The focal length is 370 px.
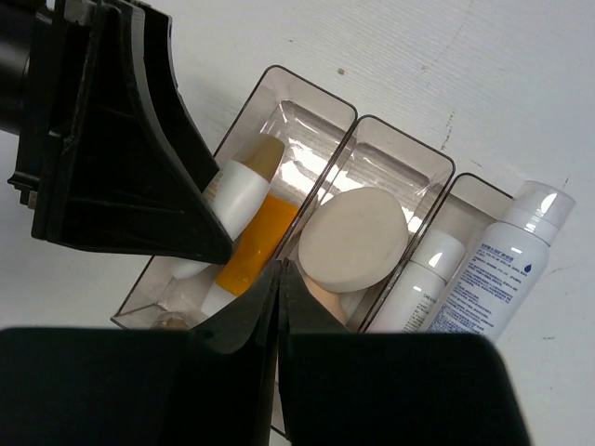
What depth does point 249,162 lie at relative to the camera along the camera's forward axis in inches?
7.85

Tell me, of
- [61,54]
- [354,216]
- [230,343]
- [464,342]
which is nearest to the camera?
[464,342]

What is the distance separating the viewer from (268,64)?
13.14 inches

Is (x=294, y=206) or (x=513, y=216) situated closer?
(x=513, y=216)

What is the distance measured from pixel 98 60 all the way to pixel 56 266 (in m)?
0.28

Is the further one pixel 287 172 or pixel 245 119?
pixel 287 172

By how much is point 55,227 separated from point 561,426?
15.06 inches

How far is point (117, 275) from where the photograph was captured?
1.092 feet

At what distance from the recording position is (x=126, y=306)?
0.903 feet

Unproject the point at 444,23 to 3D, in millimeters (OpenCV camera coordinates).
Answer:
(132, -183, 323)

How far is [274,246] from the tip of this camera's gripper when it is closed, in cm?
15.1

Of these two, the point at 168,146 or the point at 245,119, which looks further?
the point at 245,119

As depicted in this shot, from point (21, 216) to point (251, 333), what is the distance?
37.0 centimetres

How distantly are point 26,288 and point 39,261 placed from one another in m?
0.03

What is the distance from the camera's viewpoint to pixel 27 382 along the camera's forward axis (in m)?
0.03

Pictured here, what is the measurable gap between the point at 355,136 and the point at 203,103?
0.476ft

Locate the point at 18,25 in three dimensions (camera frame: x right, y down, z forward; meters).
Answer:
(-0.113, -0.082, 0.146)

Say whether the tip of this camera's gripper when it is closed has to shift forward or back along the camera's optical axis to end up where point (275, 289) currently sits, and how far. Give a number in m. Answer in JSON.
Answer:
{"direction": "back", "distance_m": 0.038}

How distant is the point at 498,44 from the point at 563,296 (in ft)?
0.74

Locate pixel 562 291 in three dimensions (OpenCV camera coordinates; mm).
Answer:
(221, 52, 300)

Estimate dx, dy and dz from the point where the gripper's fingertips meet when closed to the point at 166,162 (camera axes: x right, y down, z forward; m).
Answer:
(-0.051, -0.046, 0.009)

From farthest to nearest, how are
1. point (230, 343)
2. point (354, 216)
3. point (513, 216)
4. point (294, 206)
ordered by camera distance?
point (294, 206), point (354, 216), point (513, 216), point (230, 343)

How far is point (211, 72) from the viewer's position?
1.106 feet

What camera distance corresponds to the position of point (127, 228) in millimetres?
172

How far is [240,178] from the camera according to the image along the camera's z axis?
19.4 centimetres

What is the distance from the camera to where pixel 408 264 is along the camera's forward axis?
0.912 ft

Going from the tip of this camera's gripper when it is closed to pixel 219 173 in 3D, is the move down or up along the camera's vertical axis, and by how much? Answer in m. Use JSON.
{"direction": "up", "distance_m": 0.047}
